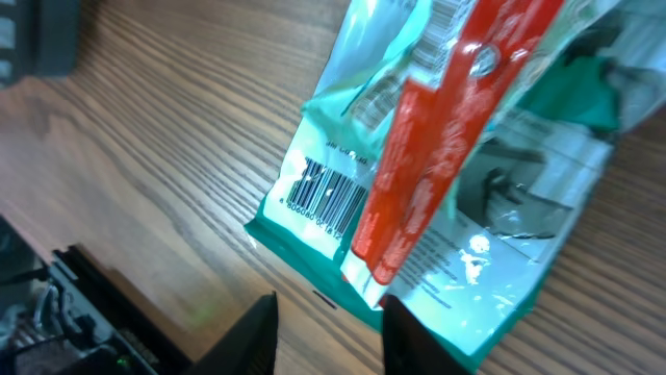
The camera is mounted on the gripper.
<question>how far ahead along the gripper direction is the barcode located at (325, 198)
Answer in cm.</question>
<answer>That'd be 8.5 cm.</answer>
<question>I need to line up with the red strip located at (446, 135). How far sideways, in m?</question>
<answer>It's 0.036 m right.</answer>
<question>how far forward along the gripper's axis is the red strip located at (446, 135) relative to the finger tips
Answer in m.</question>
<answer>Looks like 0.028 m.</answer>
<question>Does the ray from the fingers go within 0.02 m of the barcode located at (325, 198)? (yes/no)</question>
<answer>yes</answer>
